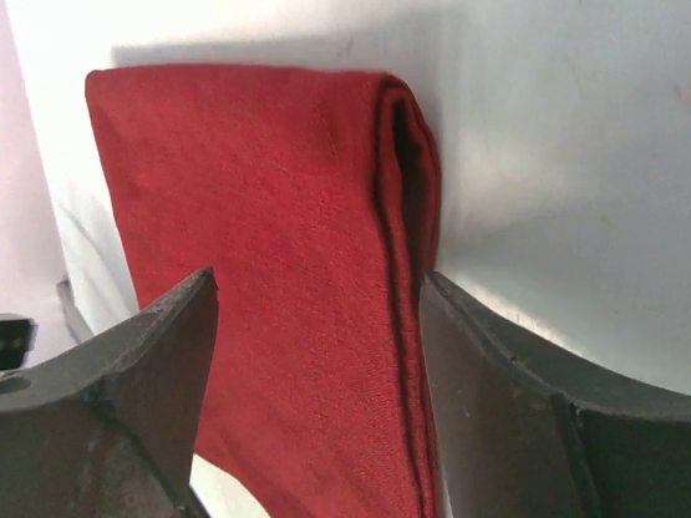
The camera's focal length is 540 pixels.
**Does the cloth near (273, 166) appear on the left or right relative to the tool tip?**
left

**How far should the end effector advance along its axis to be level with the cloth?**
approximately 5.6 centimetres

